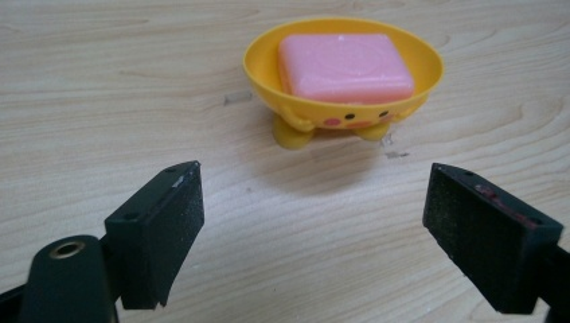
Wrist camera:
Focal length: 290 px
Report the depth value at the surface at (456, 117).
Options: 0.411 m | 1.179 m | 0.697 m | 0.243 m
Answer:
0.243 m
Report the point-to-point distance between the surface at (292, 183) and the surface at (456, 117).
Options: 0.238 m | 0.549 m | 0.156 m | 0.361 m
Answer:
0.156 m
Please compute the straight-line distance between the surface at (63, 225) and the surface at (207, 178).
Options: 0.038 m | 0.081 m
Answer:
0.081 m
